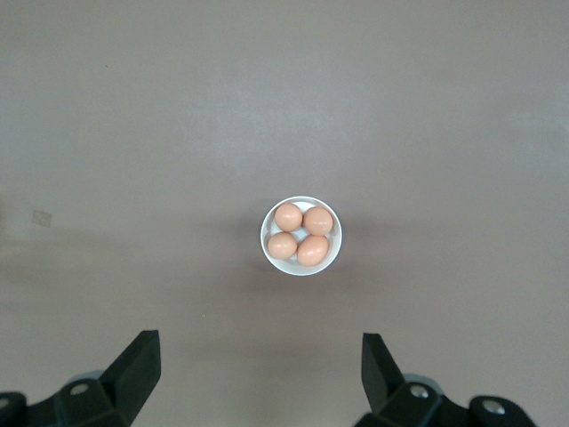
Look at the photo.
What distance along the pointing axis separates the jaws from the white bowl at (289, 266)? Roughly is fine. Tell me briefly.
Looks like 347 millimetres.

How far forward of the tool tip is the brown egg at (313, 249), along the tool axis? Roughly is fine. Tell me briefly.
Around 335 millimetres to go.

Right or left: which way to slide the gripper toward the white bowl? Answer in a sentence.
That's right.

Tell me whether the brown egg at (313, 249) is left or right of the end effector. Tell me briefly.
From what I can see, right.

